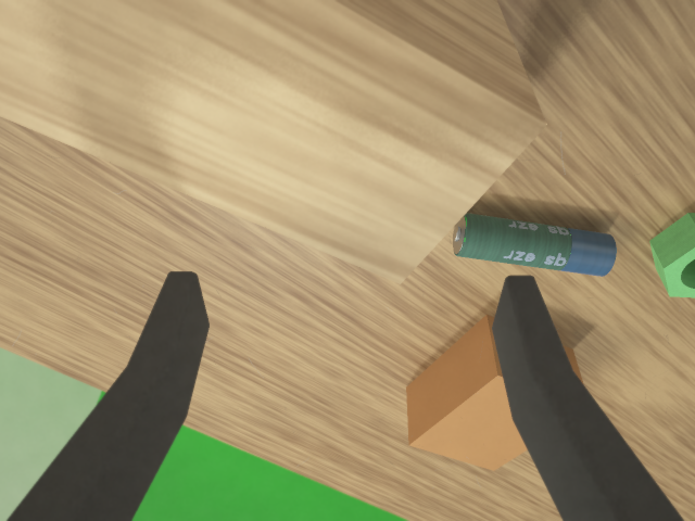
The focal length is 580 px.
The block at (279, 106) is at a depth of 9.7 cm.
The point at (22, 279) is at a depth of 21.8 cm.
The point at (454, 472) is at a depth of 31.7 cm.
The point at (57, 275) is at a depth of 21.6 cm.
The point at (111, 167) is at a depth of 18.1 cm.
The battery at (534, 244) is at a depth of 18.0 cm.
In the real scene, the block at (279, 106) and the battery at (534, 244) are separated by 11.1 cm, point to point.
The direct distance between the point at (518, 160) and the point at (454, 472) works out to 20.5 cm.
